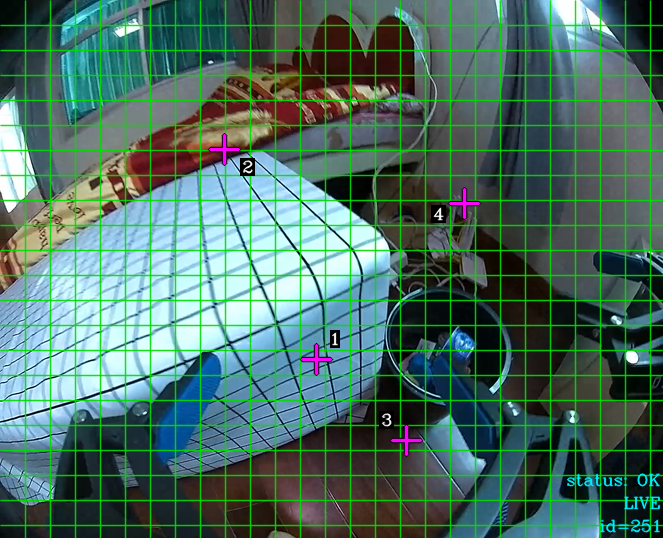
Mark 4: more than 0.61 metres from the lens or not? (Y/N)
Y
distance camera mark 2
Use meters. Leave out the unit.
0.566
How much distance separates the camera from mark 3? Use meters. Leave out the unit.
0.463
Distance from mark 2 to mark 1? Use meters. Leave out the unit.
0.581
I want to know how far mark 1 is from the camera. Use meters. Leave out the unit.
0.294
